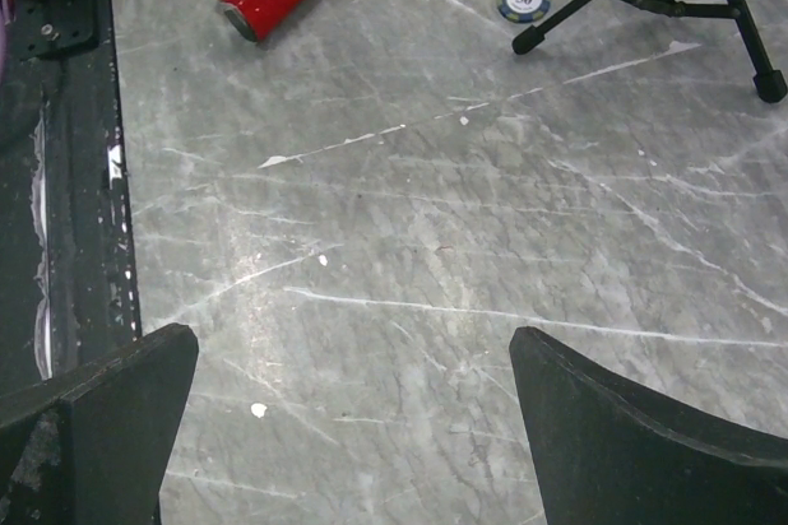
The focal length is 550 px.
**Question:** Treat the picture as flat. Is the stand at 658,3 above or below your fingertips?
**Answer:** Above

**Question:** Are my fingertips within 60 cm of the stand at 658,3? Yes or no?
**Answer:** Yes

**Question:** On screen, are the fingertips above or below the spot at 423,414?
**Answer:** Above

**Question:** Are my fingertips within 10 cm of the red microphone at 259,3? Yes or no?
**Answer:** No

